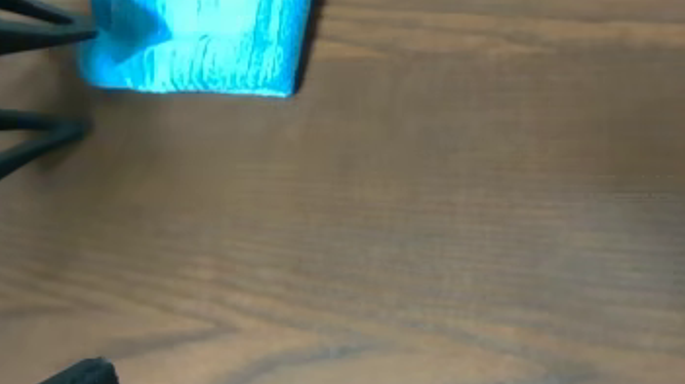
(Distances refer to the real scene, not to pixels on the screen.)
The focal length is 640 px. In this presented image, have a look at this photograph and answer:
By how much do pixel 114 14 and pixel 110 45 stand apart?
0.023 m

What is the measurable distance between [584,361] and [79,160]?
1.188 ft

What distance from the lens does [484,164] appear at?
348mm

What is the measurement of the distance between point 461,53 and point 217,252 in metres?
0.191

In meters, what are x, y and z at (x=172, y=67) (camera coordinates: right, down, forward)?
(-0.111, -0.083, 0.435)

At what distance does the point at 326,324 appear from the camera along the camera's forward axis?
34.8 centimetres

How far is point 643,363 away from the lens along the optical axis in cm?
27.9

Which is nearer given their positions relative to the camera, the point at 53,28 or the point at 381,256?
the point at 381,256

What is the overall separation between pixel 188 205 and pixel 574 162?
0.785 ft

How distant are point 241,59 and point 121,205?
12.5 centimetres

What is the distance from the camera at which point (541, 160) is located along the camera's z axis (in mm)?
335

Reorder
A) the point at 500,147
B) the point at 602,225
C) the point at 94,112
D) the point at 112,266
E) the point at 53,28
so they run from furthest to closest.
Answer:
the point at 94,112
the point at 112,266
the point at 53,28
the point at 500,147
the point at 602,225

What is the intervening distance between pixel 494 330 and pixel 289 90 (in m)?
0.201

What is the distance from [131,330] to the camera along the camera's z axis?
395mm

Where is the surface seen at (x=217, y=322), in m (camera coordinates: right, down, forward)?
(-0.070, 0.075, 0.375)

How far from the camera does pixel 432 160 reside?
361mm

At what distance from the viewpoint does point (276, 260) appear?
376mm

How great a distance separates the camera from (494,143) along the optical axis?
35.0 centimetres

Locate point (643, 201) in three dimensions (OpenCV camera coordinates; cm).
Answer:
(15.3, 0.5, 30.6)

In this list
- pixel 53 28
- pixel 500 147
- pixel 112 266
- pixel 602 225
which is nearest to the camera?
pixel 602 225

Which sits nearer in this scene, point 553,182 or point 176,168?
point 553,182

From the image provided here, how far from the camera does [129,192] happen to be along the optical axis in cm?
43.9
